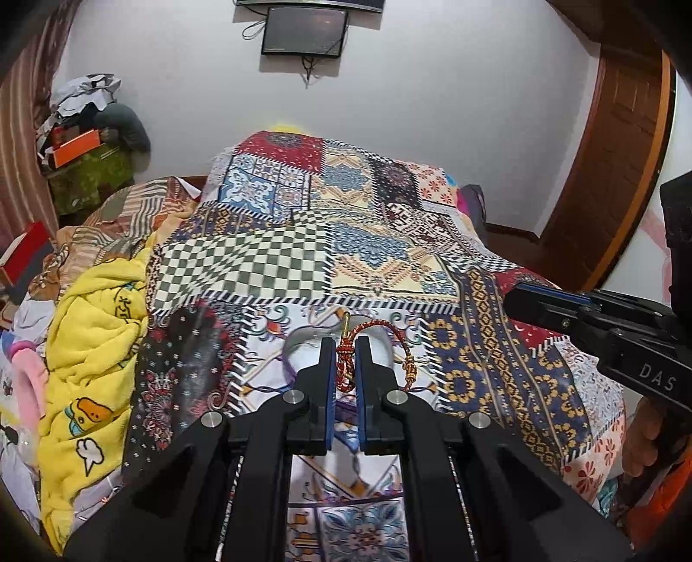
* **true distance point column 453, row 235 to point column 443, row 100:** 1.075 m
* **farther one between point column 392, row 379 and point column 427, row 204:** point column 427, row 204
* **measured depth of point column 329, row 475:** 0.157 m
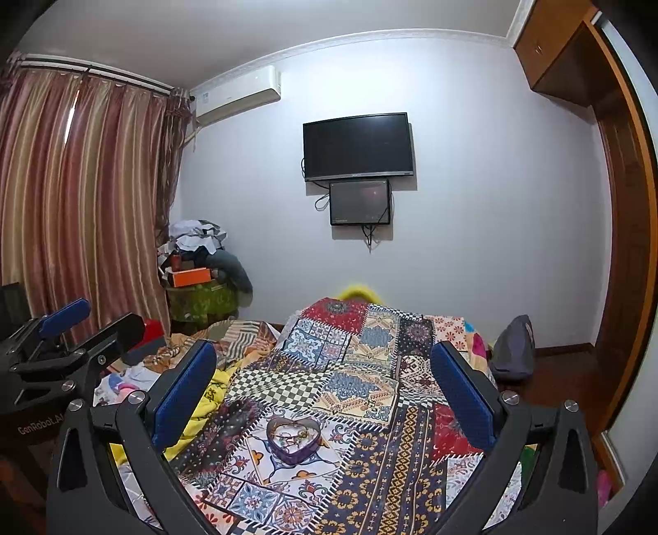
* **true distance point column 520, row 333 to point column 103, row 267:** 2.845 m
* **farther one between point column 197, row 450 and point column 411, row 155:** point column 411, row 155
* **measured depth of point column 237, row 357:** 1.089 m
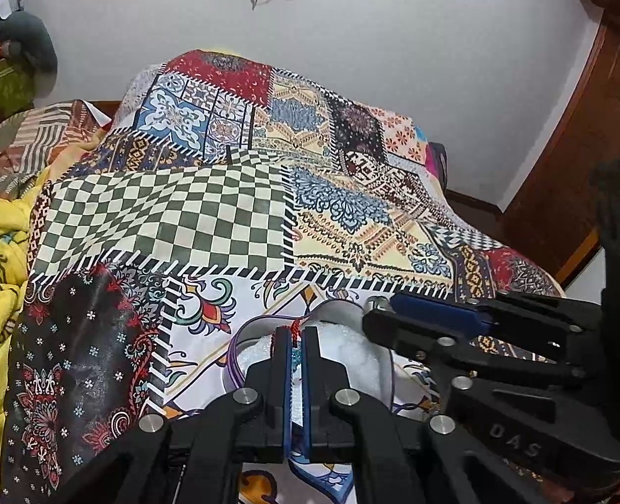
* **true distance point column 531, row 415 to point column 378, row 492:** 0.065 m
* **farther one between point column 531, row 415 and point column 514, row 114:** point column 514, row 114
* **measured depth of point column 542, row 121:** 1.482 m
